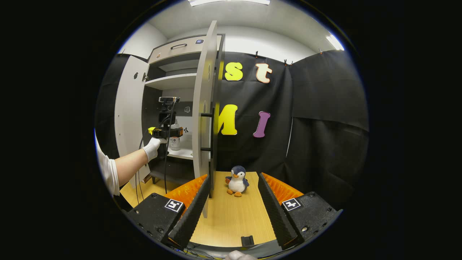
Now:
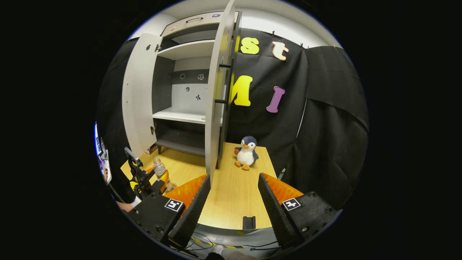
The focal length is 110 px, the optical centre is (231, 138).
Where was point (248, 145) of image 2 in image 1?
[237, 174]
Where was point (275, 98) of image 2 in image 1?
[261, 123]
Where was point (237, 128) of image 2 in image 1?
[226, 158]
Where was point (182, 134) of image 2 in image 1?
[173, 165]
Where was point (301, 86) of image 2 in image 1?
[285, 106]
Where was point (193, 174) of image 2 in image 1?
hidden
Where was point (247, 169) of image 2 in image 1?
[240, 196]
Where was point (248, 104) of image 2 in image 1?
[235, 132]
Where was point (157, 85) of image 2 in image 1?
[146, 117]
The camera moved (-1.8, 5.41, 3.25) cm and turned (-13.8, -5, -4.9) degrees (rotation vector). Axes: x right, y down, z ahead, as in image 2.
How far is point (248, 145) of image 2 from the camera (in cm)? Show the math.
In image 1: (237, 174)
Lens distortion: too large to triangulate
Depth by eye ≈ 65.1 cm
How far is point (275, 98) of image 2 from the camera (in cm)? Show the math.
In image 1: (261, 123)
Lens distortion: too large to triangulate
Depth by eye ≈ 93.0 cm
